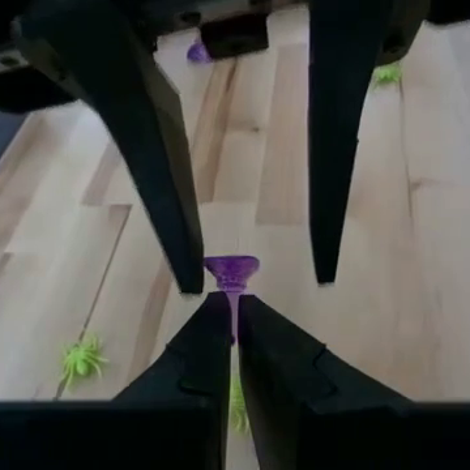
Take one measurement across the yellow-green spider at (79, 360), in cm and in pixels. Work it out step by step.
True size ~ 2.0 cm
Edges: (63, 367), (99, 353)
Apparent size = sqrt((99 - 63)**2 + (367 - 353)**2) = 39 px
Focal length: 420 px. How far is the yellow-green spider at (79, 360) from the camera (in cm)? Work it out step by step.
Depth = focal length * true size / apparent size = 420 * 2.0 / 39 = 21.5 cm
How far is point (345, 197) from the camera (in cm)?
9.9
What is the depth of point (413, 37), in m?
0.117
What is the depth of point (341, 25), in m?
0.092
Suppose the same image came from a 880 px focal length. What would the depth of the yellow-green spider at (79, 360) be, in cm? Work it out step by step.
Depth = focal length * true size / apparent size = 880 * 2.0 / 39 = 45.1 cm
